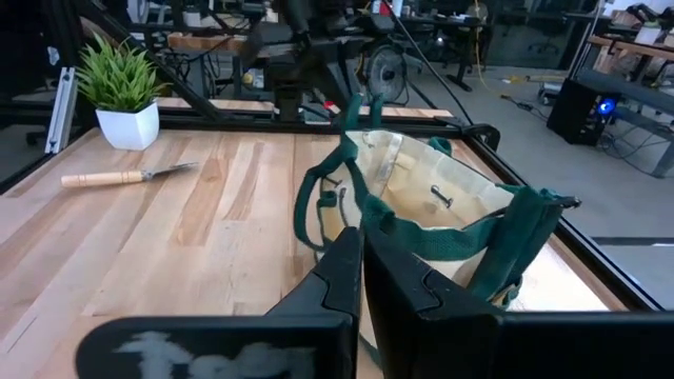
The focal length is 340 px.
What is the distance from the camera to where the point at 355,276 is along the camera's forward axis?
0.072 m

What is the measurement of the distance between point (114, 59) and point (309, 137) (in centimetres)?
33.2

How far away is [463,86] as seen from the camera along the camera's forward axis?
4.367 m

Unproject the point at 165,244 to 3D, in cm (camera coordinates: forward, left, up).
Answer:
(38.1, 18.9, -6.4)

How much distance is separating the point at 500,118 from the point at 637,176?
1281 mm

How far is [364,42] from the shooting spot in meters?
0.383

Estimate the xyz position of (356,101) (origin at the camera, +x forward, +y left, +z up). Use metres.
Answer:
(0.334, -0.021, 0.084)

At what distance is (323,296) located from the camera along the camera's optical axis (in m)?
0.064

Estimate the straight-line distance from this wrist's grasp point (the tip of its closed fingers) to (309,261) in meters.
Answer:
0.277

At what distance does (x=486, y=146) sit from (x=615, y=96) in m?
3.158

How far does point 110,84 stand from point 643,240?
8.494ft

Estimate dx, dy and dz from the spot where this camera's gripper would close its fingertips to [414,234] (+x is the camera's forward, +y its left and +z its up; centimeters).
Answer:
(9.2, -3.6, -0.9)

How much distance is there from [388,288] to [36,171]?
23.59 inches

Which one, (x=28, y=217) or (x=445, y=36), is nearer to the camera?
(x=28, y=217)

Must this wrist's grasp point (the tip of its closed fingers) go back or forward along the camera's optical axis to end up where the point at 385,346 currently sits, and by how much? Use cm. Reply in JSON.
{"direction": "back", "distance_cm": 2.8}

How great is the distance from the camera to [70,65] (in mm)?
559

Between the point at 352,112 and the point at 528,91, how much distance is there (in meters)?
4.960

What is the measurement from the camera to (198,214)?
432 millimetres

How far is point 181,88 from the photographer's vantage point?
2.007ft

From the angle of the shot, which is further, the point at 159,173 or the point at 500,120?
the point at 500,120

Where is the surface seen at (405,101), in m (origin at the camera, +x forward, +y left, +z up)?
(3.556, -0.735, 0.896)

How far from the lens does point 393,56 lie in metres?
3.402

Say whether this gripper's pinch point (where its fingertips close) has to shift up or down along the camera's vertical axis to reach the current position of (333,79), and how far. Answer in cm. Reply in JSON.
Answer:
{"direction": "up", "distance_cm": 13.5}

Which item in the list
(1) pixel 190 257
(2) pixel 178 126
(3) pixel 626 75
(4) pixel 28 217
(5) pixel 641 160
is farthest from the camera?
(3) pixel 626 75

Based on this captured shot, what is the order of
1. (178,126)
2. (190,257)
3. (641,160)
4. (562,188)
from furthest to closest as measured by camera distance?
(641,160) → (562,188) → (178,126) → (190,257)

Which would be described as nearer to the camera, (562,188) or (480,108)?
(562,188)

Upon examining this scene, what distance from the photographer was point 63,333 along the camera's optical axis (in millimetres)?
281
